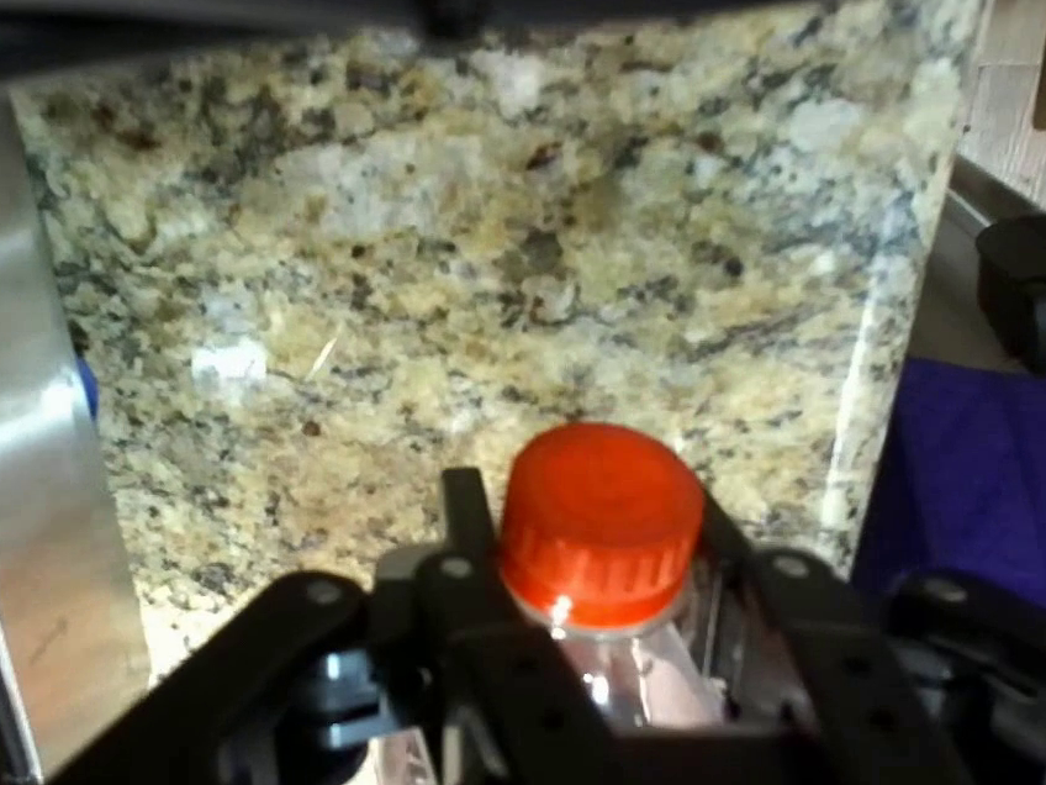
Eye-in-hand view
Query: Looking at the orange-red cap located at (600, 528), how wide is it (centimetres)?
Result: 2.9
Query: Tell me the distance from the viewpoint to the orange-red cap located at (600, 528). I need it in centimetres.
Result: 13.5
